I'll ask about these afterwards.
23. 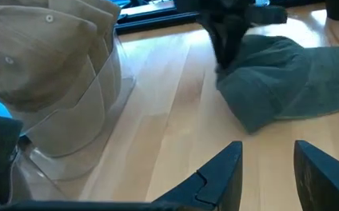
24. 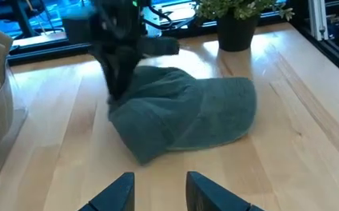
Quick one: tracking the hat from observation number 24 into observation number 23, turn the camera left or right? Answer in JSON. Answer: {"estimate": "right"}
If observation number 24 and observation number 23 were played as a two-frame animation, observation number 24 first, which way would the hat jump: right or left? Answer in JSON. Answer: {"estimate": "right"}
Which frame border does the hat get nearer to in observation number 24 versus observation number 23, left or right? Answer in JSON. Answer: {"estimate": "left"}
